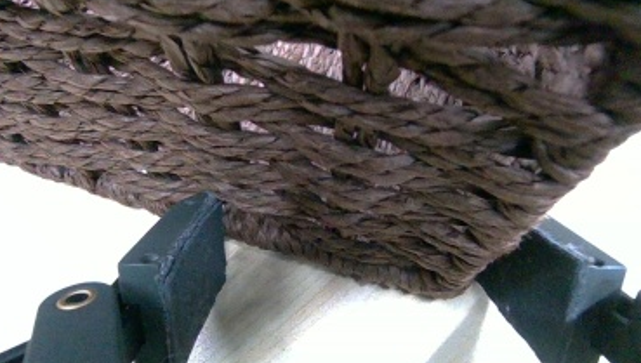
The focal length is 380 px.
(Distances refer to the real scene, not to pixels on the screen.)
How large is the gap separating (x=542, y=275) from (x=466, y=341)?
3.9 centimetres

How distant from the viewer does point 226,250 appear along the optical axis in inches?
4.29

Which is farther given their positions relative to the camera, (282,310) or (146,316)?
(282,310)

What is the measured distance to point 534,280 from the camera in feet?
0.232

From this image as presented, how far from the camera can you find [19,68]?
0.084 metres

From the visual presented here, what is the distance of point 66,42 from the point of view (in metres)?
0.067

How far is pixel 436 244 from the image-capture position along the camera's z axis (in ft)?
0.274

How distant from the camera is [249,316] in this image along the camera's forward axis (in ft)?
0.331

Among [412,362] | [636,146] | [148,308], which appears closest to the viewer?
[148,308]

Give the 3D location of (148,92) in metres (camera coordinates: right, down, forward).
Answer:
(-0.033, -0.017, 0.072)

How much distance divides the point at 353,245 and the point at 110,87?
0.210 feet

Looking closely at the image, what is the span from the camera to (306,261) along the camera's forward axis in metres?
0.108

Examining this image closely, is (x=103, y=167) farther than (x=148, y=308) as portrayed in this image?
Yes

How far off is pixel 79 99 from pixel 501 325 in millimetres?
116

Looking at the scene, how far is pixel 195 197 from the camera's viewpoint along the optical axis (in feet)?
0.271

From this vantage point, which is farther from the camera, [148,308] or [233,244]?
[233,244]

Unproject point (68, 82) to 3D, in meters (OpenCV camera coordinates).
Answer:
(-0.051, -0.020, 0.076)

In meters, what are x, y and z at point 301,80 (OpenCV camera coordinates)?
(-0.003, -0.015, 0.057)

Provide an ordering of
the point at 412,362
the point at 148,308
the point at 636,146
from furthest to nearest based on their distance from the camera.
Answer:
the point at 636,146 > the point at 412,362 > the point at 148,308

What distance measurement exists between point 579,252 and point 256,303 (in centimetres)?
7.6

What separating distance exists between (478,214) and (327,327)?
0.053 m

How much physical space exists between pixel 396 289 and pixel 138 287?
0.068 m

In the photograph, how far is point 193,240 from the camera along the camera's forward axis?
71 mm
